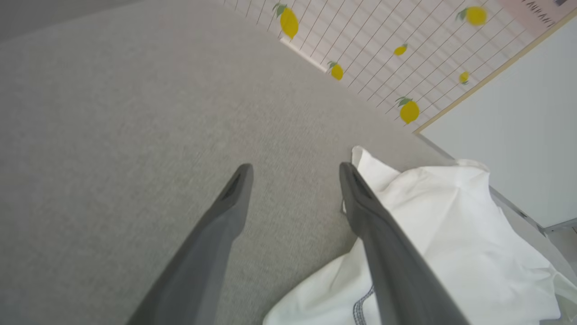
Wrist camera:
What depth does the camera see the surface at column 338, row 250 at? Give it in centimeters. The camera is 20.1 centimeters from the surface at column 338, row 250.
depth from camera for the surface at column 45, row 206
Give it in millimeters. About 129 millimeters.
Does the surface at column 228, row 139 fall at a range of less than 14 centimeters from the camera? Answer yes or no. no
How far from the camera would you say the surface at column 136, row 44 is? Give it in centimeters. Estimated at 23.4 centimeters.
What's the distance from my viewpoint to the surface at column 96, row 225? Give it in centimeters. Close to 13.6 centimeters.
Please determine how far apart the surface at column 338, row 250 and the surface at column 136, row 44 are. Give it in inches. It's about 11.6 inches.
